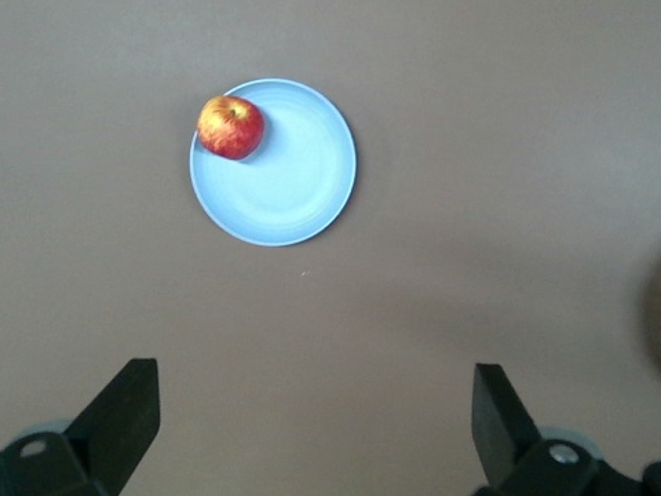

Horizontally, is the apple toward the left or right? left
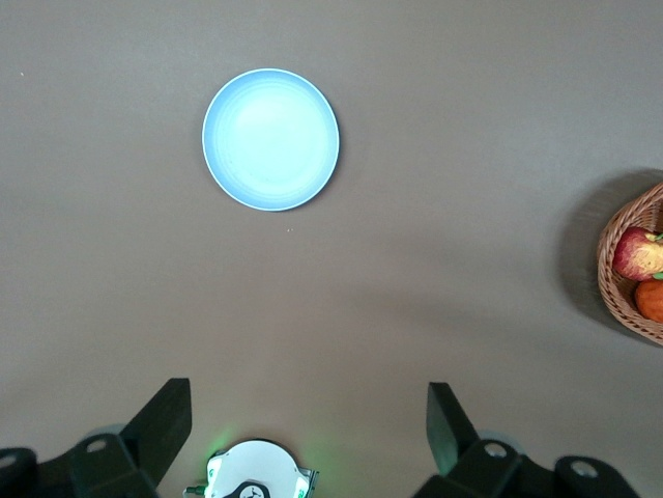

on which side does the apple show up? right
